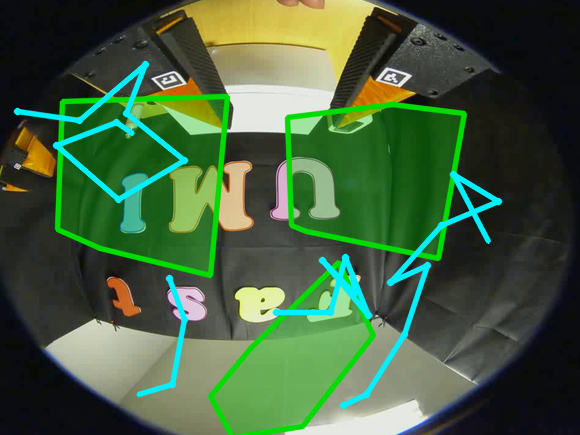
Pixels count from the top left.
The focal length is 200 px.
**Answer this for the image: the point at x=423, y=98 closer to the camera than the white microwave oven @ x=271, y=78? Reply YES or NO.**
NO

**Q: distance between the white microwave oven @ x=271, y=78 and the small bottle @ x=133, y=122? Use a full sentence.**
As the crow flies, the white microwave oven @ x=271, y=78 to the small bottle @ x=133, y=122 is 23.5 in.

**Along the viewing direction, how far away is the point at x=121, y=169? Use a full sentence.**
The photo places the point at x=121, y=169 at a depth of 23.3 in.

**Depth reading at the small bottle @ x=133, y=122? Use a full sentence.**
Looking through the camera, the small bottle @ x=133, y=122 is about 18.7 in away.

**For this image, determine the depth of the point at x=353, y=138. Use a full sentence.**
The point at x=353, y=138 lies at roughly 31.5 in from the camera.

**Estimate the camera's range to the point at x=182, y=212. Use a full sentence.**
The point at x=182, y=212 has a depth from the camera of 27.0 in.

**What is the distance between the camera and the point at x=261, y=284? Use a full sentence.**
Measured from the camera, the point at x=261, y=284 is 32.2 in away.

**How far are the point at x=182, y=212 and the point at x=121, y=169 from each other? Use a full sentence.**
Taking depth into account, the point at x=182, y=212 and the point at x=121, y=169 are 15.3 in apart.

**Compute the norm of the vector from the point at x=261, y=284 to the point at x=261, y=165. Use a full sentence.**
The actual distance between the point at x=261, y=284 and the point at x=261, y=165 is close to 22.6 in.

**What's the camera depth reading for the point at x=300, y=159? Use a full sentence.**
The range from the camera to the point at x=300, y=159 is 30.2 in.

